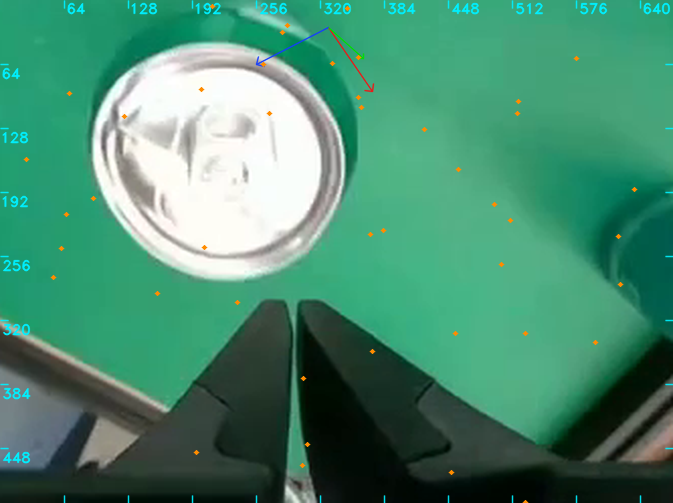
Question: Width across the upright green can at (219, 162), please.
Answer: For the upright green can at (219, 162), the width is 6.1 centimetres.

